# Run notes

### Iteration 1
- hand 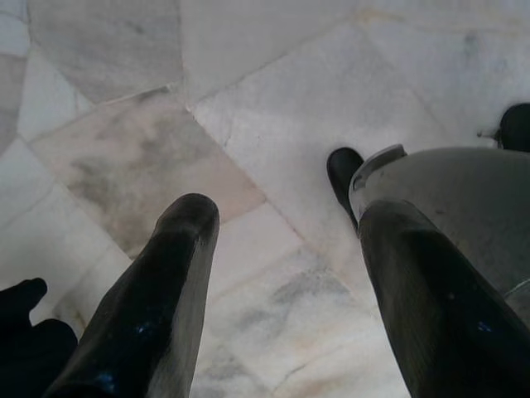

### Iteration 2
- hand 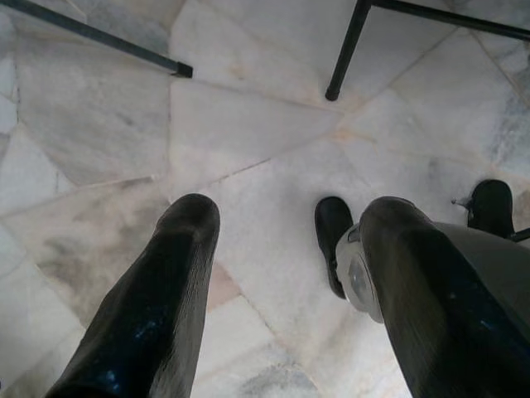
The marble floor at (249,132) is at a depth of 24.4 in.
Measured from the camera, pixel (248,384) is 25.8 in away.
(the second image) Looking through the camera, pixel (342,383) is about 25.2 in away.
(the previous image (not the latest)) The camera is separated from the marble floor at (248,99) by 23.5 in.
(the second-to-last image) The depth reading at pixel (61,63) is 25.0 in.
